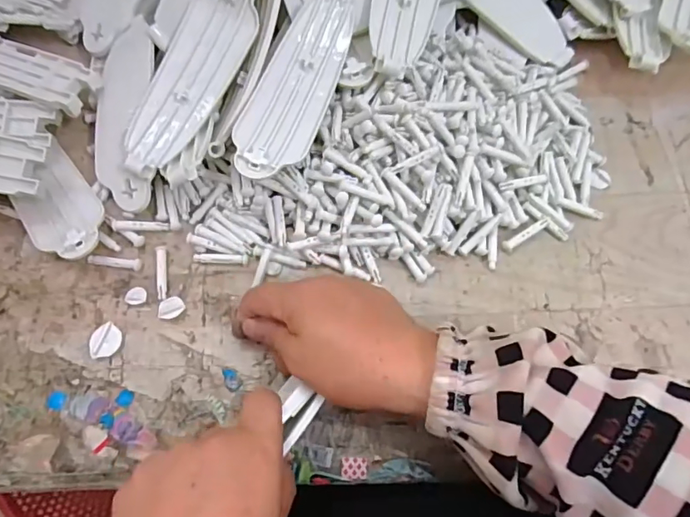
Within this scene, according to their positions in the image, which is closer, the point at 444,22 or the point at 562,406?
the point at 562,406

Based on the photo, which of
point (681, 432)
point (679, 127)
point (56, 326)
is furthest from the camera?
point (679, 127)

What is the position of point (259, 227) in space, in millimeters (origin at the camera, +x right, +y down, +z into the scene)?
(-63, -23, 367)

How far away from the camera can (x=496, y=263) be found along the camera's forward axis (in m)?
0.360

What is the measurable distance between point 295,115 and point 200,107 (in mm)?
73

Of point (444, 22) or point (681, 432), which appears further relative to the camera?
point (444, 22)

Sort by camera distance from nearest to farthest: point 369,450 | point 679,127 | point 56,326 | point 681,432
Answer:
1. point 681,432
2. point 369,450
3. point 56,326
4. point 679,127

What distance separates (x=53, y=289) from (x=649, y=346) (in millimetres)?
419

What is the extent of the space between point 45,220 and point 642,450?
38.7 centimetres

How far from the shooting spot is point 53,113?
38.1 cm

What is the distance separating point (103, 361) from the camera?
0.342 meters

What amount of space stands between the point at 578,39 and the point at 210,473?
1.405 feet

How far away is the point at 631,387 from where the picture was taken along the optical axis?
0.234 metres

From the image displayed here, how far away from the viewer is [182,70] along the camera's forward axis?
0.370 metres

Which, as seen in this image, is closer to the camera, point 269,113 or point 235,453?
point 235,453

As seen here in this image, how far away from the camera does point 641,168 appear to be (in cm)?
39.2

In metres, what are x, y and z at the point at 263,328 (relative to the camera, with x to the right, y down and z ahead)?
(-0.051, 0.044, 0.310)

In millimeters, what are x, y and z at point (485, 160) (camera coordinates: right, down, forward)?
(102, -71, 365)

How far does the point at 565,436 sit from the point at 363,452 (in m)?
0.136

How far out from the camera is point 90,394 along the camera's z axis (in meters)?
0.333

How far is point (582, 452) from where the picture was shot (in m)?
0.219

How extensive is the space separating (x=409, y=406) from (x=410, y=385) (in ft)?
0.036

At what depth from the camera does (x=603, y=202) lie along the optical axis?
0.379 m
